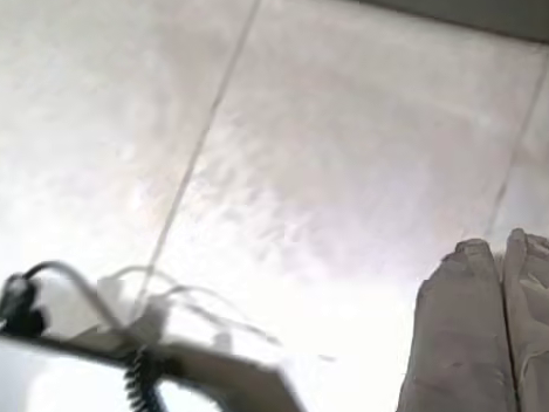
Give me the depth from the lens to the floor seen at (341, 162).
0.902 metres.
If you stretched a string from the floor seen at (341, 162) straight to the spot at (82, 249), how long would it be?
0.316 metres.
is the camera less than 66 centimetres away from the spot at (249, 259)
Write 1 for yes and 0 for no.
0
